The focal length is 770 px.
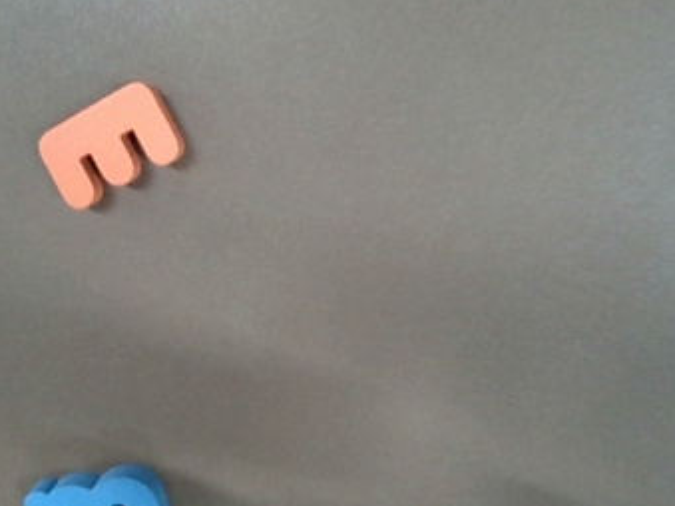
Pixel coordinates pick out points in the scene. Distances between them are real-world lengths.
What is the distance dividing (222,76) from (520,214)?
76mm

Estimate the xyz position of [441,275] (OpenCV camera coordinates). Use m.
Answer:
(0.024, 0.005, 0.187)

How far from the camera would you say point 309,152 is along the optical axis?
0.183m

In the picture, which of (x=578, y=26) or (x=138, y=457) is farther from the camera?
(x=138, y=457)

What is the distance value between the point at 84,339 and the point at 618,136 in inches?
5.37

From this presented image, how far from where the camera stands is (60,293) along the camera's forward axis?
0.191 m

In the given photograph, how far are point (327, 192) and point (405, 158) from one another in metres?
0.020

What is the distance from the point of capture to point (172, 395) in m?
0.194

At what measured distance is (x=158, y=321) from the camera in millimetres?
191

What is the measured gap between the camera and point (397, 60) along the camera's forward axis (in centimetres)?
17.9

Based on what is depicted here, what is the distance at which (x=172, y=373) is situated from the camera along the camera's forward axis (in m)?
0.193

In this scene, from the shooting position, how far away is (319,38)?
178 mm

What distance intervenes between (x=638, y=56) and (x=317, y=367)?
101 mm

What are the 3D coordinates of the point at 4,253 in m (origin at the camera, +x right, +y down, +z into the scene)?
(-0.085, 0.000, 0.190)

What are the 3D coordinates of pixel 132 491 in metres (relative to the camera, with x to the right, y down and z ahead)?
(-0.052, 0.061, 0.192)

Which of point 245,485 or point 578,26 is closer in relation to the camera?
point 578,26

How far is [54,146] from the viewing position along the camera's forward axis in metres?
0.176

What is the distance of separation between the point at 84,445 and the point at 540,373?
11.7 centimetres

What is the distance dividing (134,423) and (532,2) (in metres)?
0.139

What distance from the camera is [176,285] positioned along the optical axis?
19.0 cm
